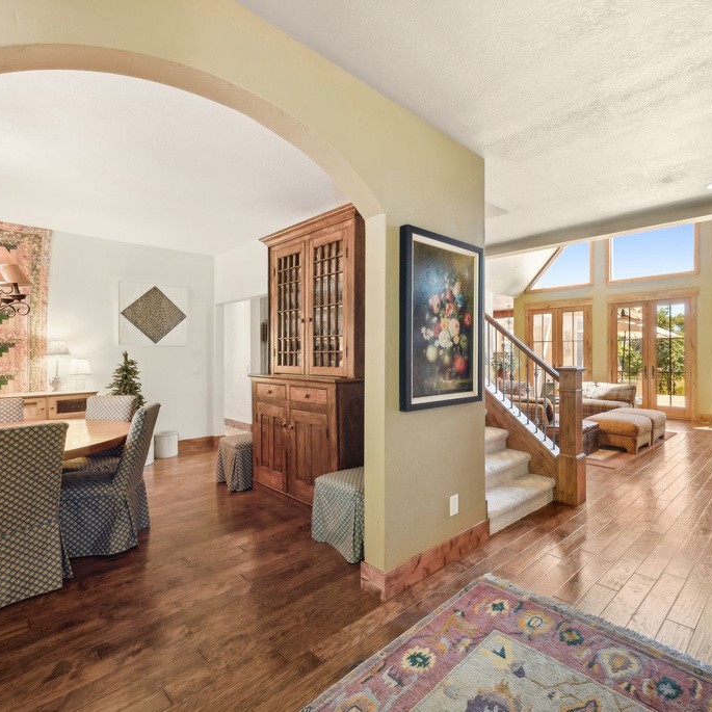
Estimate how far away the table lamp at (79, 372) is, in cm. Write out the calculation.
Endpoints: (79, 358), (79, 390)
Physical size ≈ 34.9 cm
Size in pixels = 390 - 358 = 32 px
Focal length ≈ 440 px
Depth = focal length * physical size / size in pixels = 440 * 34.9 / 32 = 479.9 cm
